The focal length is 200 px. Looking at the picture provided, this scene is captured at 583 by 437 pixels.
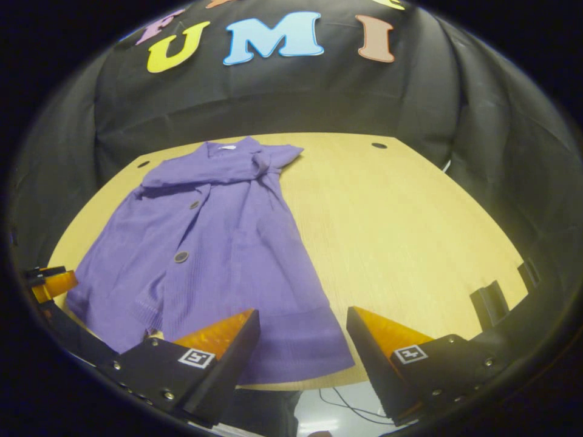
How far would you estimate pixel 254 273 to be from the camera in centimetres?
21.6

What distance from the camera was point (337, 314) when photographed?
0.581 feet

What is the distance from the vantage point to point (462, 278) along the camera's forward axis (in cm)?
18.2

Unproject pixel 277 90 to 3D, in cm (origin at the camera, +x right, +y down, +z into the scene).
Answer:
(-5.5, -50.7, 53.6)

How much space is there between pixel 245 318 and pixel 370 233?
0.693 feet

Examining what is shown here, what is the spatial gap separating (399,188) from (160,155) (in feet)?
2.64

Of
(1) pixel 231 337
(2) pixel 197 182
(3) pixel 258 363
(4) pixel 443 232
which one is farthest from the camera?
(2) pixel 197 182

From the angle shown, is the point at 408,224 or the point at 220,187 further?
the point at 220,187

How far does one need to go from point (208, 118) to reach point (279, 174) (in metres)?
0.49

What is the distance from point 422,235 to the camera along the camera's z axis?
252 mm

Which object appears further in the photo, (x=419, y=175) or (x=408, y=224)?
(x=419, y=175)

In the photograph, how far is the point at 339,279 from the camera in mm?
210

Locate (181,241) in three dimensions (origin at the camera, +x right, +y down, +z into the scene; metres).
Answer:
(-0.162, 0.036, 0.250)

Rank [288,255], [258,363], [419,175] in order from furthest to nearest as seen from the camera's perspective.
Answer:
[419,175], [288,255], [258,363]

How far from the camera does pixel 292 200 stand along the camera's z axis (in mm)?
330

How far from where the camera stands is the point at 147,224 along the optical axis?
0.28 meters

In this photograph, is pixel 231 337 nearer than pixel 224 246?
Yes

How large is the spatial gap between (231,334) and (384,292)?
0.17 m

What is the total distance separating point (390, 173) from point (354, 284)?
0.33 m

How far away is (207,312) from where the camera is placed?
0.17 meters

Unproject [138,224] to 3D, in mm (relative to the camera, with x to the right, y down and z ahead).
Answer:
(-287, 10, 278)

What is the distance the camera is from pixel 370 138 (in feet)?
2.01

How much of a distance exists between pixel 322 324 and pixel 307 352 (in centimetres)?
3.6
